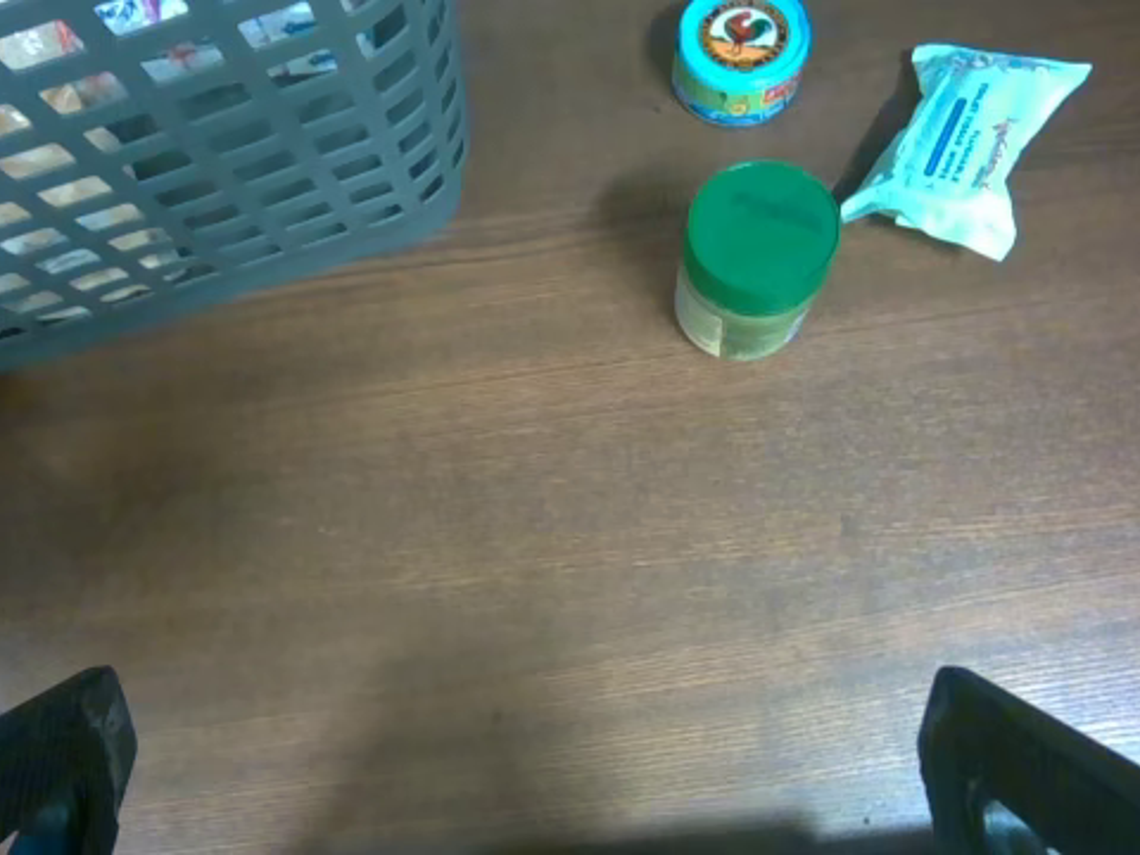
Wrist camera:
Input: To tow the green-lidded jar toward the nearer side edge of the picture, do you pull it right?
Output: yes
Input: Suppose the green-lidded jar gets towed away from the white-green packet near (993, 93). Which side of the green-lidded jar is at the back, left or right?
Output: right
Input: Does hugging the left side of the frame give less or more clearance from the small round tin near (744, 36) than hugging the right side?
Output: more
